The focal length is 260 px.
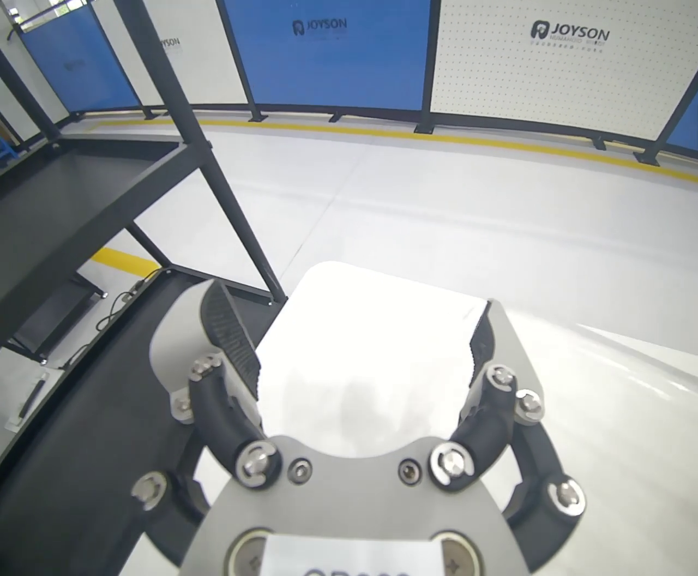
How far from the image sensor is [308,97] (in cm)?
195.9

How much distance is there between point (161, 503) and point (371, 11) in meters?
2.17

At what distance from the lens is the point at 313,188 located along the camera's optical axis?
1.53 m

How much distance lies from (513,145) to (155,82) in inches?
78.40

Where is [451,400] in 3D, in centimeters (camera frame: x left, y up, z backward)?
(-8.1, -9.4, -21.5)

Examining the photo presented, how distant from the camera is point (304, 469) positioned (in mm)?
63

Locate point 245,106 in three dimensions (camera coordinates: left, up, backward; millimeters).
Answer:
(949, 1574, -2187)

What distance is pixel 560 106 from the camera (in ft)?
4.89

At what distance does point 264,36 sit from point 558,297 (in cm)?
239.2

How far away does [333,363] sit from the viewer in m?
0.24

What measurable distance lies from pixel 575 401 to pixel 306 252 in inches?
44.60

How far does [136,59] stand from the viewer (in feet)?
7.00

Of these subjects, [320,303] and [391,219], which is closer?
[320,303]

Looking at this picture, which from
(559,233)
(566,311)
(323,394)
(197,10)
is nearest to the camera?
(323,394)

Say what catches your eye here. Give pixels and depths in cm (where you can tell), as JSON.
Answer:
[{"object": "white counter", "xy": [372, 327], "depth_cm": 26.2}, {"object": "black metal rack", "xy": [83, 179]}]

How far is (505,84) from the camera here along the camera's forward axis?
4.950 feet

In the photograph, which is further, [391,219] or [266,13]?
[266,13]

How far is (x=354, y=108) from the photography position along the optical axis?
190.8 centimetres
